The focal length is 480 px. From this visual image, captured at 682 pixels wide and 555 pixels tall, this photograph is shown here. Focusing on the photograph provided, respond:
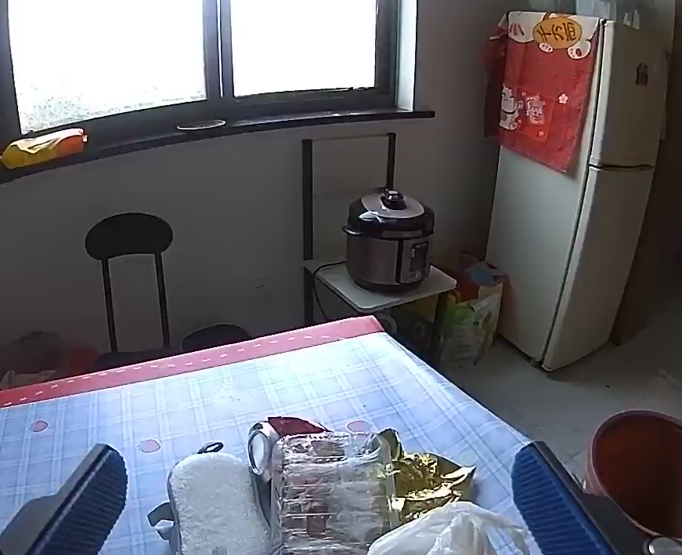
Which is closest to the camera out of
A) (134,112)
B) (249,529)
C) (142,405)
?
(249,529)

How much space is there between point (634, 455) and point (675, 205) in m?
1.642

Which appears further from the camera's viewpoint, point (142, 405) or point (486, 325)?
point (486, 325)

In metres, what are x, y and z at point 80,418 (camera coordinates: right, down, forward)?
(-0.362, 0.191, 0.580)

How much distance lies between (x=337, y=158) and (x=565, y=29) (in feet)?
3.067

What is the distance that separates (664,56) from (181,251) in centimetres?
187.7

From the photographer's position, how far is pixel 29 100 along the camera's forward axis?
113.9cm

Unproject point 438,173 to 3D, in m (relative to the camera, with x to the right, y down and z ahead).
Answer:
(0.391, -0.418, 1.880)

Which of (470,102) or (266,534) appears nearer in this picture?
(266,534)

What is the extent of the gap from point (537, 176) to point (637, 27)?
0.718m

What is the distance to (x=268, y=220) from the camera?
5.224 ft

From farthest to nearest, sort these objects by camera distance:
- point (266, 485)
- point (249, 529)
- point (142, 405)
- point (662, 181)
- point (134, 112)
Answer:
point (662, 181) → point (134, 112) → point (142, 405) → point (266, 485) → point (249, 529)

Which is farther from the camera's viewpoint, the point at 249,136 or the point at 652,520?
the point at 249,136

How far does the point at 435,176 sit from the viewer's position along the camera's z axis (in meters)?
1.879

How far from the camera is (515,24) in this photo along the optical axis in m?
1.546

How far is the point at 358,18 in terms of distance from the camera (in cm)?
162.3

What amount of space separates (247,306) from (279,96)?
74.1 centimetres

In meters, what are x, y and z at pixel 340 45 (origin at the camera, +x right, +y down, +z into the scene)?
(0.004, -0.857, 1.635)

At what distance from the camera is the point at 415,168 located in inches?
71.35

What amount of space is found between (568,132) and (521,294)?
27.01 inches

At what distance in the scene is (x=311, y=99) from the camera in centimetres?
162.9

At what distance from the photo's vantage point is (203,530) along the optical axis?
15.54 inches

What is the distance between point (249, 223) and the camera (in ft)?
5.116
